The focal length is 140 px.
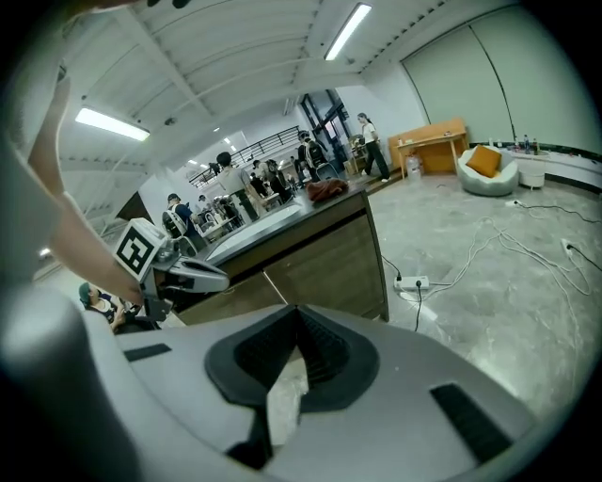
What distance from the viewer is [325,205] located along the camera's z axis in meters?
0.399

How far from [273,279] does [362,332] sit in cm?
40.2

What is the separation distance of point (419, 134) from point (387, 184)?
1326 mm

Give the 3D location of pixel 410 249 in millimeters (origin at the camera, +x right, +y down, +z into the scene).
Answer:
(938, 137, 1062)

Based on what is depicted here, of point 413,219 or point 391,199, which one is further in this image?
point 391,199

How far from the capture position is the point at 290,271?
43.5 cm

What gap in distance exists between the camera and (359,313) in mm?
580

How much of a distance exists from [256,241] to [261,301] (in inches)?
8.51

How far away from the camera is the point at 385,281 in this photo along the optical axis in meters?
0.557

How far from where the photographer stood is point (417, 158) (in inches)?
90.80

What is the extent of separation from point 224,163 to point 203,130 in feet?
5.552

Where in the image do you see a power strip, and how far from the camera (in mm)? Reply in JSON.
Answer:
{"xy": [412, 281], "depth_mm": 778}

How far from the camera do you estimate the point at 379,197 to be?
2448 millimetres

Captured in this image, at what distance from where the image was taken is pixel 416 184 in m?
2.176

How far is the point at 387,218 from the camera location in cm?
168.3

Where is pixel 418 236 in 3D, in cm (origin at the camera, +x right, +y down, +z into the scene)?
(110.3, 2.4, 114.3)

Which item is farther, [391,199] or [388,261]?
[391,199]

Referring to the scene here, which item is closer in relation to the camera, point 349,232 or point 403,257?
point 349,232
